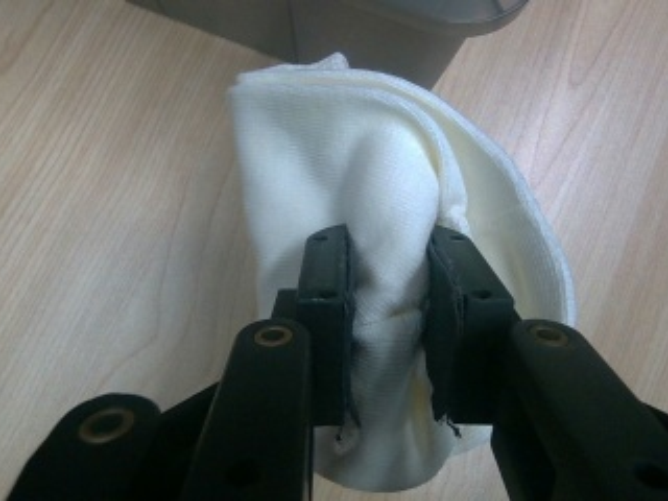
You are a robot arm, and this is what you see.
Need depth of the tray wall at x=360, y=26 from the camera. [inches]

5.6 in, roughly.

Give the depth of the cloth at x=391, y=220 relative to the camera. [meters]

The camera is 0.097 m from the cloth at x=391, y=220.

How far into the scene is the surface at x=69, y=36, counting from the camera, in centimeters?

I'd say 19.2 cm.

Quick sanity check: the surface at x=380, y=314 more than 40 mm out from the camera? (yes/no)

Yes

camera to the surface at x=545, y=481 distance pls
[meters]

The depth is 0.060 m.

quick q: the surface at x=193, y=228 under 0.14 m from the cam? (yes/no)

No

